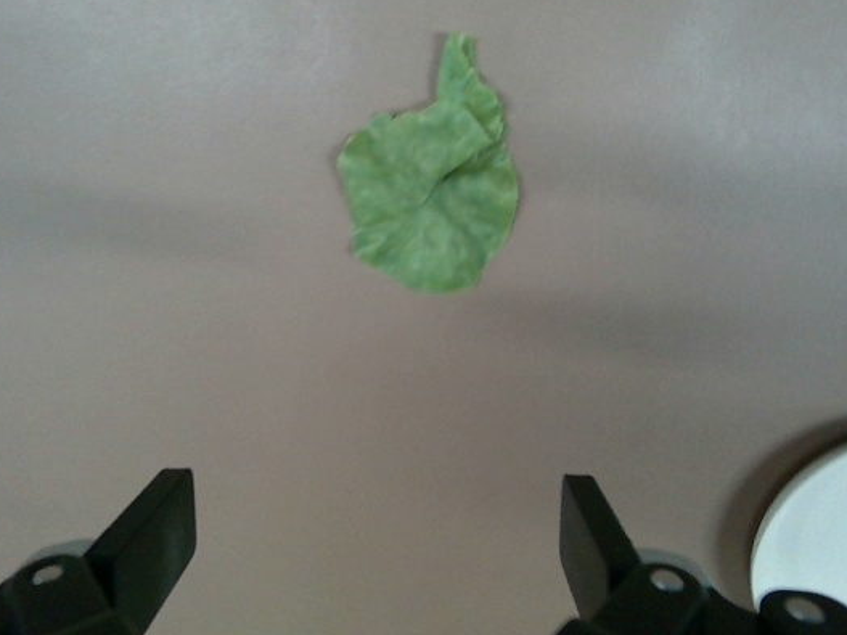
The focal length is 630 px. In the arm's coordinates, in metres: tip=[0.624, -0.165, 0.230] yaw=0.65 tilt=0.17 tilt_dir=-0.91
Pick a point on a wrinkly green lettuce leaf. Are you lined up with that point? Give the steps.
Wrinkly green lettuce leaf: pixel (429, 177)
Spot straight below the gripper: (400, 273)
Gap right in the image ≈ 0.019 m
Gap up in the image ≈ 0.061 m
Image right, in the arm's axes = (cos(yaw), sin(yaw)) = (cos(0.65), sin(0.65)) = (0.796, 0.605)
Image up, in the arm's axes = (-sin(yaw), cos(yaw)) = (-0.605, 0.796)
Move = gap right · image right + gap up · image up = 0.019 · (0.796, 0.605) + 0.061 · (-0.605, 0.796) = (-0.022, 0.060) m
New position = tip + move = (0.624, -0.165) + (-0.022, 0.060) = (0.602, -0.105) m
Distance to move = √((-0.022)² + 0.060²) = 0.064 m
Lined up (within 0.02 m)? 0.064 ≥ 0.02, so no
